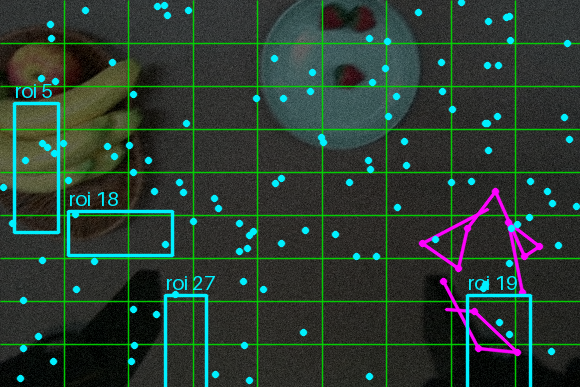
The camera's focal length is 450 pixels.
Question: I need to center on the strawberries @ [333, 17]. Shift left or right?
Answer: right

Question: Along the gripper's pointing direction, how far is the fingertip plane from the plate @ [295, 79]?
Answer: about 42.8 centimeters

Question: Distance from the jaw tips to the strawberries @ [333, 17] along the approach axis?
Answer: about 39.4 centimeters

